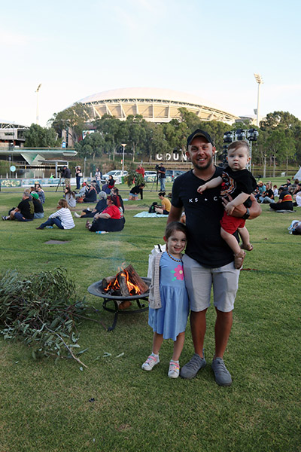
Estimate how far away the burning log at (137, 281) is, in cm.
413.3
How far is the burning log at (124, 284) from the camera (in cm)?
404.7
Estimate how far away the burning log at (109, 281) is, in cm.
423.0
